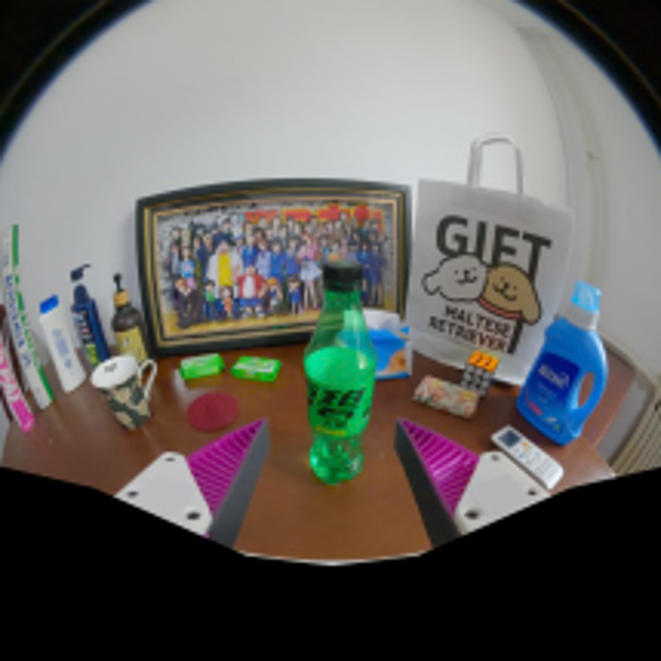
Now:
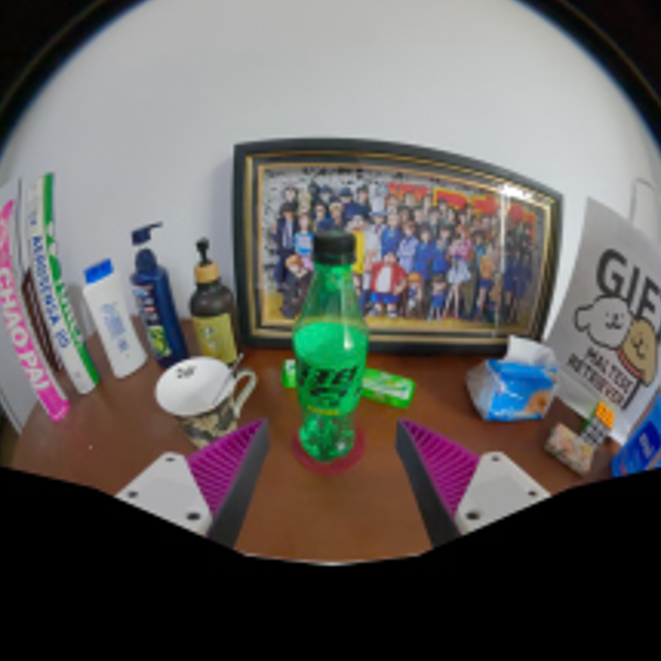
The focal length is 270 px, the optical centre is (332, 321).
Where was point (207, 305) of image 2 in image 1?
[123, 323]
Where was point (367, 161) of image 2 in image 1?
[230, 198]
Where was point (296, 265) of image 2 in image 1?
[183, 286]
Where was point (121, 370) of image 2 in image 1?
[68, 386]
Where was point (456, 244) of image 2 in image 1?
[303, 249]
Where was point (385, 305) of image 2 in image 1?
[254, 308]
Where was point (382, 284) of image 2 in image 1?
[247, 291]
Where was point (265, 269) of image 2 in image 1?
[163, 293]
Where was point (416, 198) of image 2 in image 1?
[267, 220]
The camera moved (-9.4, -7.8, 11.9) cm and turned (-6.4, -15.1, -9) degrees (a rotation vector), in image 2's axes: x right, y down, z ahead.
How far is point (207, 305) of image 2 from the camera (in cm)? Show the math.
Same point in image 1: (123, 323)
Lens distortion: too large to triangulate
Depth ≈ 36.0 cm
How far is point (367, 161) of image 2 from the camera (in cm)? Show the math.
Same point in image 1: (230, 198)
Lens distortion: too large to triangulate
Depth ≈ 36.0 cm
